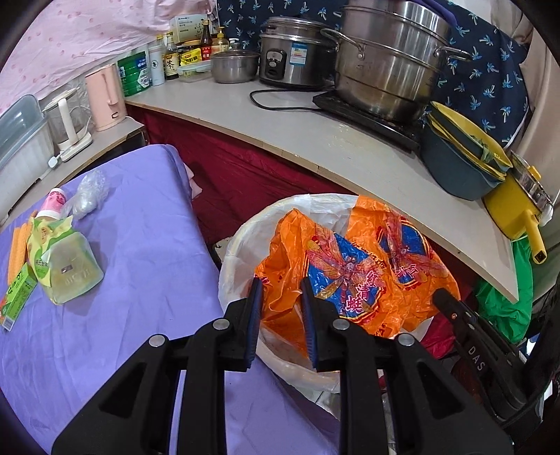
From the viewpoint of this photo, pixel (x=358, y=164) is 35.7 cm away.
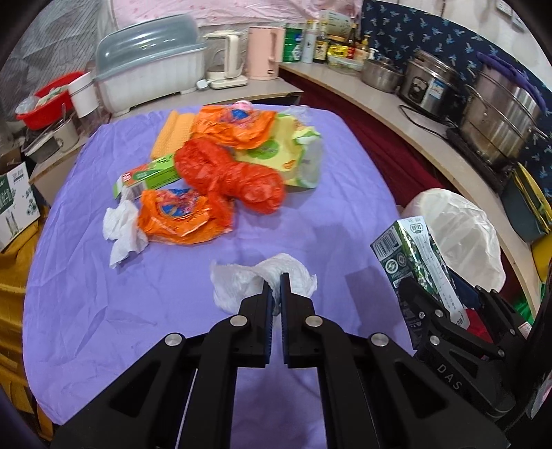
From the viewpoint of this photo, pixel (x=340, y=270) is 25.5 cm away.
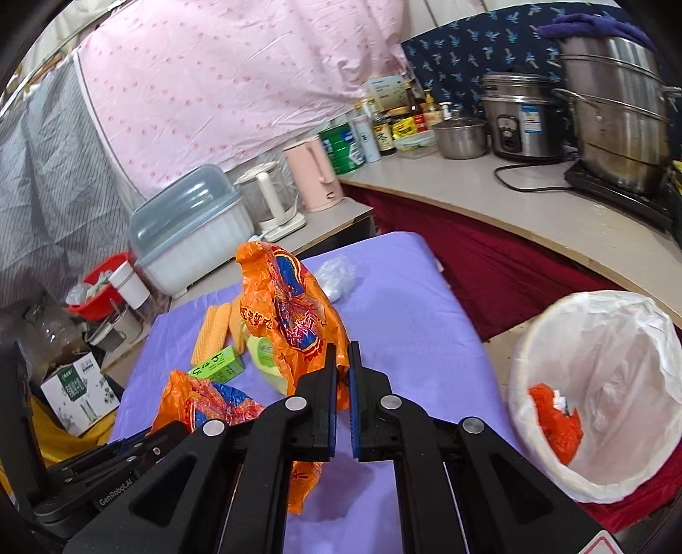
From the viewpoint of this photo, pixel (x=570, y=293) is 36.1 cm away.
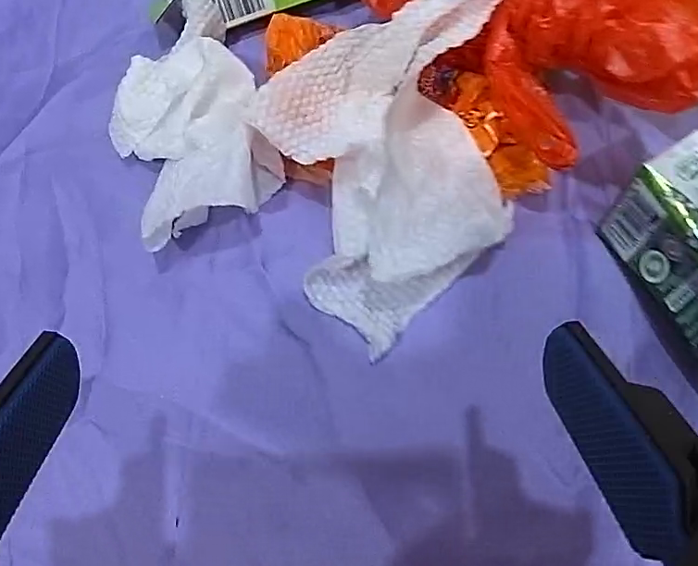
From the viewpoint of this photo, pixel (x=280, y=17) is 23.4 cm away.
